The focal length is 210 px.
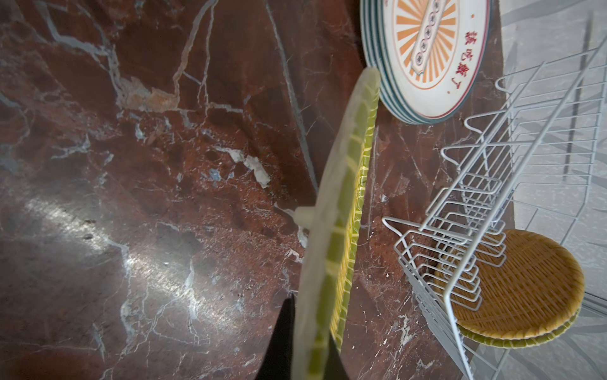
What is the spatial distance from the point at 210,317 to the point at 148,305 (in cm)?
5.3

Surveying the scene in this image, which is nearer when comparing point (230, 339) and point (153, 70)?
point (153, 70)

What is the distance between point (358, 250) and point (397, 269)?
10.6 cm

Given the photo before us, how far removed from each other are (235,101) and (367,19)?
134 millimetres

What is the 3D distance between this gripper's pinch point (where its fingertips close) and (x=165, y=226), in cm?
13.1

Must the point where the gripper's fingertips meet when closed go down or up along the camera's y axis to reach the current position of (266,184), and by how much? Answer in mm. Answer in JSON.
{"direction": "up", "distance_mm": 55}

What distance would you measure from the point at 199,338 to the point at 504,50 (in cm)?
65.5

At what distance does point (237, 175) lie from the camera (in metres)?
0.188

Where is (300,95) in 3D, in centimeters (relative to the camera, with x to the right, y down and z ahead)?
(-0.2, -8.4, 20.3)

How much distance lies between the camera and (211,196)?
0.591 ft

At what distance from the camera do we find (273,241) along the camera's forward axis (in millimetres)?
219

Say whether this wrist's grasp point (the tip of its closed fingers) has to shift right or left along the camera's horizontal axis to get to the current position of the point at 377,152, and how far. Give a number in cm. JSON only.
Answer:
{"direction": "right", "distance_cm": 9.5}

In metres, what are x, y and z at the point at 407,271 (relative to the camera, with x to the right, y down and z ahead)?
(0.167, 0.123, 0.341)

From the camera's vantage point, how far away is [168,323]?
182mm

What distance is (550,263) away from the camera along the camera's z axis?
0.930 feet

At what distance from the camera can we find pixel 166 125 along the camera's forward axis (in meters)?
0.155

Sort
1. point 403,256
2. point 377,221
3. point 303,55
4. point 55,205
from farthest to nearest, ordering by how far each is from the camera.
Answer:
point 403,256
point 377,221
point 303,55
point 55,205

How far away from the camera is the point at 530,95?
16.99 inches

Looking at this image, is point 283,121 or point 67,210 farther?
point 283,121

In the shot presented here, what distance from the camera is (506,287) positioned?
12.04 inches

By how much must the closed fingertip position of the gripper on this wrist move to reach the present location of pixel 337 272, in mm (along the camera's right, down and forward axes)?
(10, -28, -33)

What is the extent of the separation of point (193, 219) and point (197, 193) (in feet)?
0.071

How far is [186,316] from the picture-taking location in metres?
0.189

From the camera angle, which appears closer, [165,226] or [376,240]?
[165,226]

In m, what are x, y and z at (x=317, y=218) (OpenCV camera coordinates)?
(0.005, 0.009, 0.071)

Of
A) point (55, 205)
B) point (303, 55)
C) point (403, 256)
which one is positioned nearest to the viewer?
point (55, 205)

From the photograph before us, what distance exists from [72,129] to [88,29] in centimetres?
5.6
